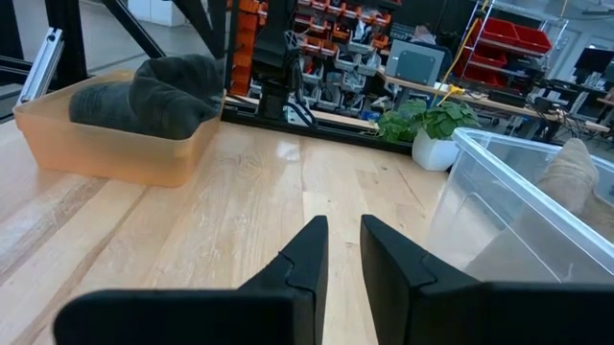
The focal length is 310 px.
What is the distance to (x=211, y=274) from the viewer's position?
0.279 m

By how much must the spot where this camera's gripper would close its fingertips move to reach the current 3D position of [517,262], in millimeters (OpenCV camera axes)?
(150, 49, 126)

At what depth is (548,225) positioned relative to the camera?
20.3 cm

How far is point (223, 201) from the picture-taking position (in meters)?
0.378

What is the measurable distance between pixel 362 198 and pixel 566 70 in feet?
16.091

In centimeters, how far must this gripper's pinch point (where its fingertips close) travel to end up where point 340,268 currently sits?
22.6

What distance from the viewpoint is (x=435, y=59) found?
202.5 centimetres

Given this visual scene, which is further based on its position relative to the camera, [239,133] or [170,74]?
[239,133]

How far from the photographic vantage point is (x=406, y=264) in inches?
2.64

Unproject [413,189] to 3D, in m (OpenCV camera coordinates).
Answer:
(0.177, 0.025, 0.521)

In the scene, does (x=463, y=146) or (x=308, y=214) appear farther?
(x=308, y=214)

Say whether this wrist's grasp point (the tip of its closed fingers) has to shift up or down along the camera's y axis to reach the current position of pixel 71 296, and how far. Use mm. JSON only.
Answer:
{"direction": "down", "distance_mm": 74}

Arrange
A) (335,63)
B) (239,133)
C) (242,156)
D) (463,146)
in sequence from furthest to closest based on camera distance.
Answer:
1. (335,63)
2. (239,133)
3. (242,156)
4. (463,146)

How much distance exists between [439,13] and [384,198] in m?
3.568

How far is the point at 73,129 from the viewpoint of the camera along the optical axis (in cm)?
34.0

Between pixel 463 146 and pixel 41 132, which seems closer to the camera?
pixel 463 146

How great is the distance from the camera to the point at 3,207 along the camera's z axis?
0.295 metres

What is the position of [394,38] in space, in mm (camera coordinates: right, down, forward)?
(566, -892, 2028)

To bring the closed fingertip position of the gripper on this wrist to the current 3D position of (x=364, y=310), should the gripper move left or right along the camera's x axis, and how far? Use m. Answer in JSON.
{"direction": "right", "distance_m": 0.040}

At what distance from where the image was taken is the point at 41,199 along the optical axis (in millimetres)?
314

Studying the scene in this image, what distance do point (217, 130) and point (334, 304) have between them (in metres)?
0.387

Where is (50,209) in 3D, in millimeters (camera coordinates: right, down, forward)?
(-257, 35, 306)

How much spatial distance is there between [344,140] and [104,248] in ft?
1.517

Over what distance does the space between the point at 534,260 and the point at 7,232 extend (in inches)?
16.91

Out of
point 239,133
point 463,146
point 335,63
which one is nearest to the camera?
point 463,146

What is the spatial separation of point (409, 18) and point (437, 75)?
5.149ft

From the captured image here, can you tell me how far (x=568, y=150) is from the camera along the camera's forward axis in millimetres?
306
